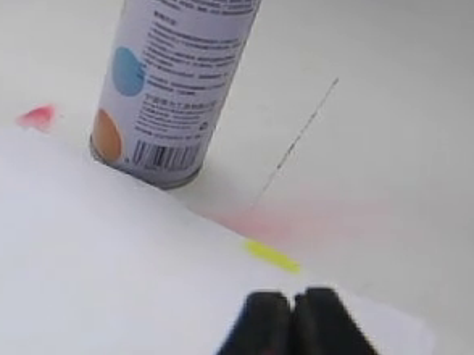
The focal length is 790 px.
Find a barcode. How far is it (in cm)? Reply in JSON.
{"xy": [155, 155], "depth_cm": 38.9}
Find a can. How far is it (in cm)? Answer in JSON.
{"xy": [178, 42], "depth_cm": 35.3}
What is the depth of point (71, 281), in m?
0.33
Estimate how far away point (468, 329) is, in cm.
40.1
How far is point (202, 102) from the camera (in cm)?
37.8
